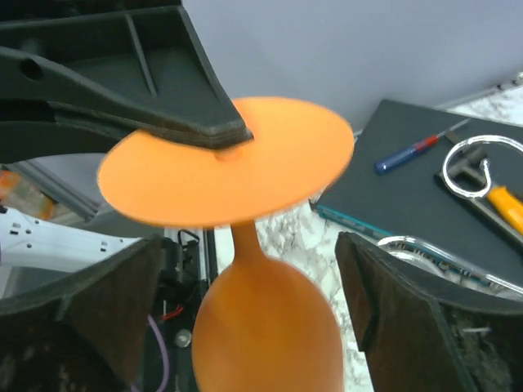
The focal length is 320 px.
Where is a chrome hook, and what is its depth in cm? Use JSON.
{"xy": [485, 139], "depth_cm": 54.6}
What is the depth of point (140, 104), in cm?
11.2
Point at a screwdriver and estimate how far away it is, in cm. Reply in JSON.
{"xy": [404, 155], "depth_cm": 56.6}
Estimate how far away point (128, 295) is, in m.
0.111
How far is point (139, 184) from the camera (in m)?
0.095
